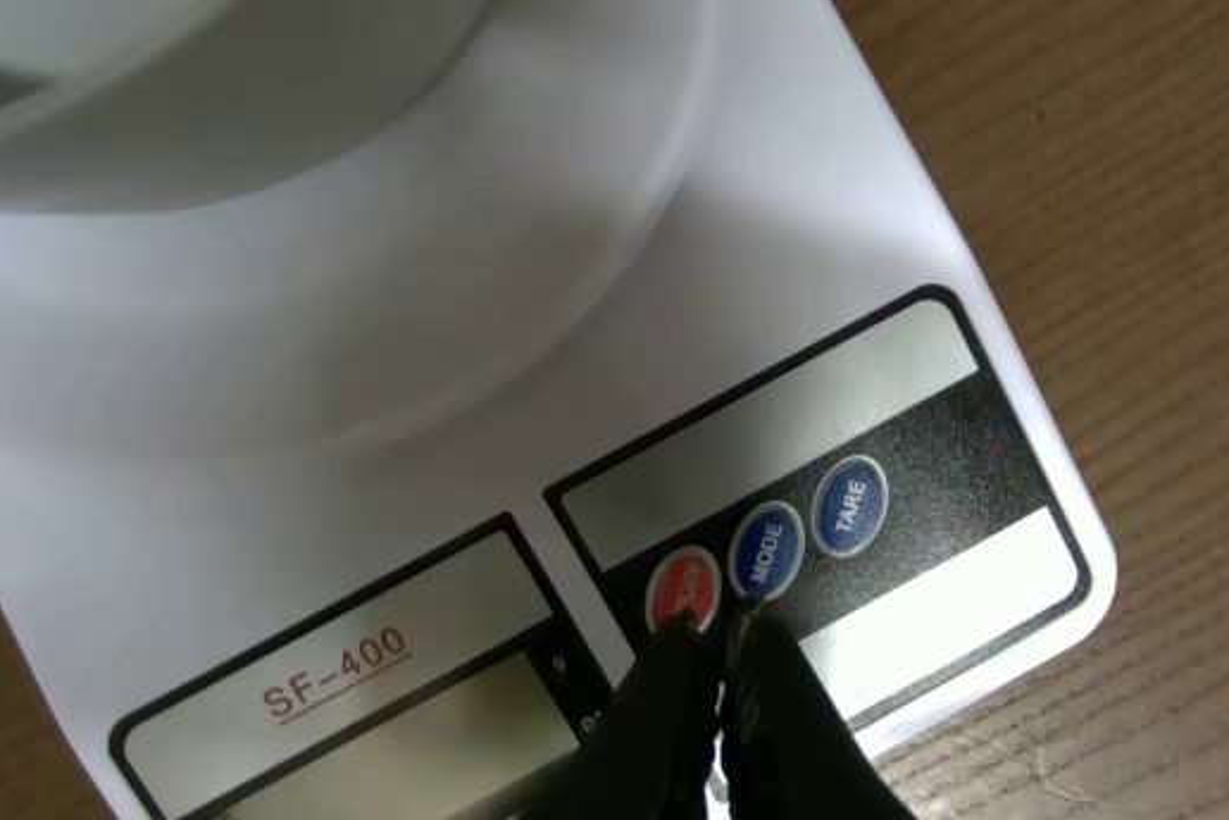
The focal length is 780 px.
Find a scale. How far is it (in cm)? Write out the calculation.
Pixel: (332, 620)
Opposite edges: (79, 759), (971, 257)
Size in pixels = √((971 − 79)² + (759 − 257)²) = 1024 px
Physical size ≈ 15.0 cm
Distance = focal length × physical size ÷ size in pixels = 780 × 15.0 ÷ 1024 = 11.4 cm
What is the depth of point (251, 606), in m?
0.112
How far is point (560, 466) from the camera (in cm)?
11.3
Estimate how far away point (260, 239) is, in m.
0.103
